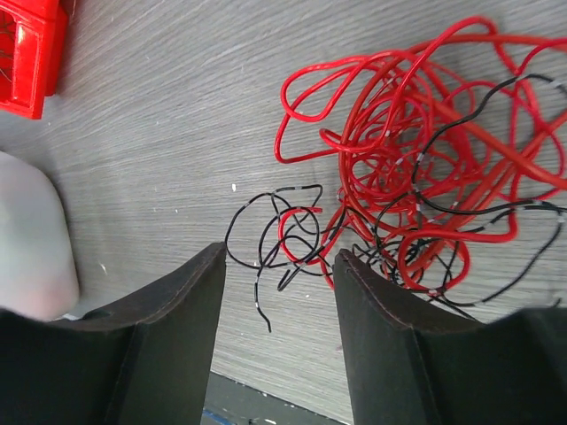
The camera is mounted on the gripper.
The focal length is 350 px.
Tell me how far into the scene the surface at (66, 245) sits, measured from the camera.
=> approx. 46.0 centimeters
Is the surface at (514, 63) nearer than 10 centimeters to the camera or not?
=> nope
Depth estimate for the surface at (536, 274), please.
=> approx. 16.1 centimeters
